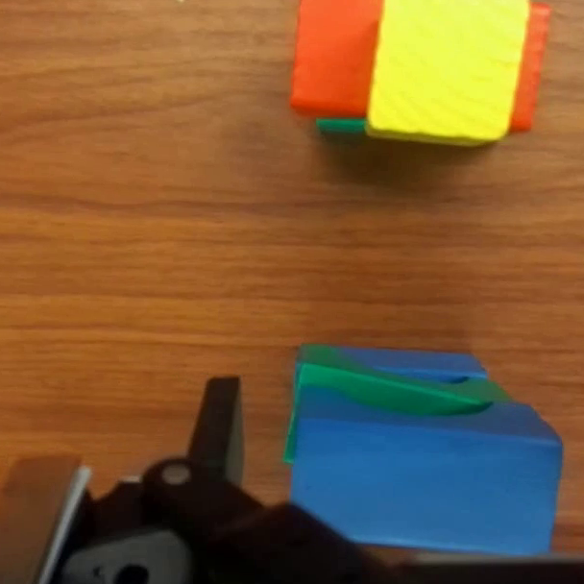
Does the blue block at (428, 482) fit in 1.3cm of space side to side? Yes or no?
No.
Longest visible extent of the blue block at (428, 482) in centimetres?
6cm.
